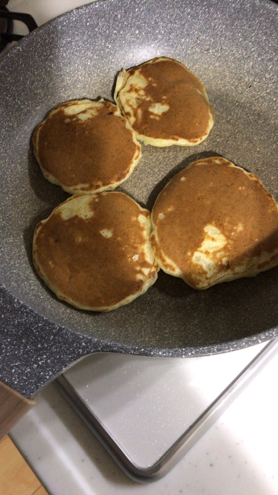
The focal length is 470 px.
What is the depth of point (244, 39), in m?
0.390
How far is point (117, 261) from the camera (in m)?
0.344
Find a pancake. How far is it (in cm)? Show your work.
Position in the image: (96, 251)
Opposite edges: (33, 243), (153, 257)
Size in the image = sqrt((153 - 33)**2 + (257 - 243)**2) = 121 px
Real size ~ 8.9 cm
Distance from the camera = focal length * real size / size in the image = 470 * 8.9 / 121 = 34.6 cm
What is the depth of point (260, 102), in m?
0.400
